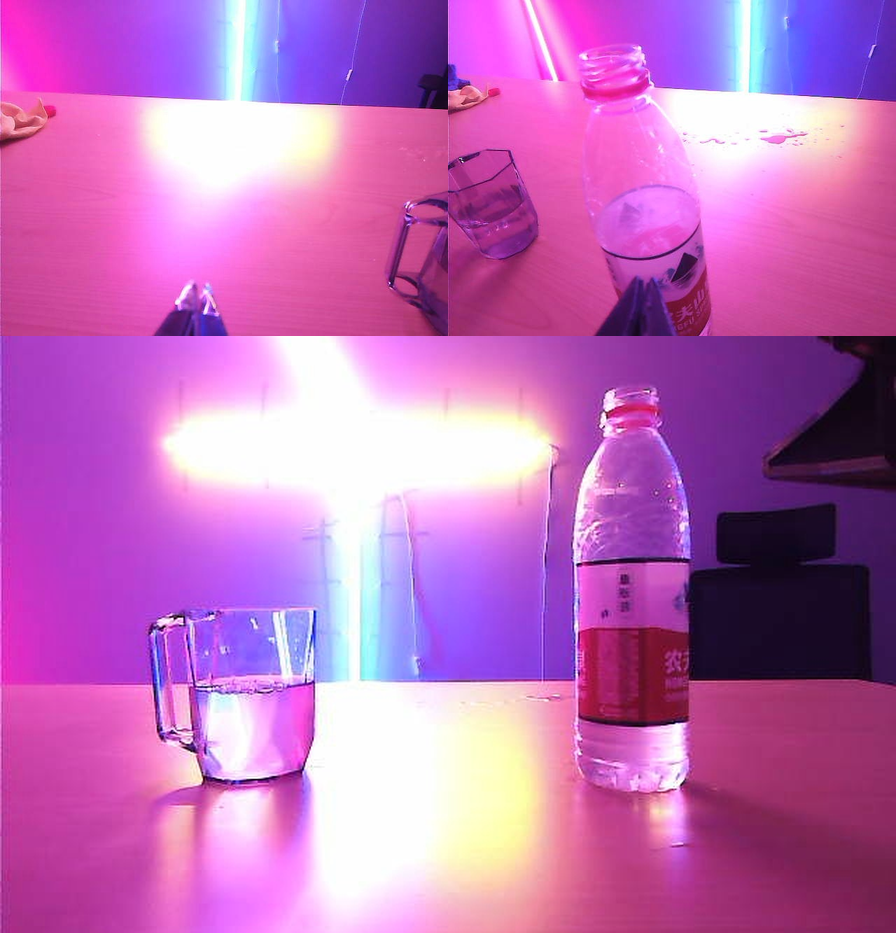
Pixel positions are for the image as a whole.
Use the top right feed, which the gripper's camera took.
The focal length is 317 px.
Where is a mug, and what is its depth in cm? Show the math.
Position in the image: (492, 202)
Opposite edges: (467, 154), (511, 256)
Apparent size = √((511 - 467)² + (256 - 154)²) = 111 px
True size ≈ 12.2 cm
Distance from the camera = focal length × true size / apparent size = 317 × 12.2 / 111 = 34.8 cm
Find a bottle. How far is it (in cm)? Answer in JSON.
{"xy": [641, 202], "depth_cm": 16.6}
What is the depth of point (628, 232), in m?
0.169
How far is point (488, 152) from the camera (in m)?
0.357
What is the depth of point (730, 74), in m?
1.899
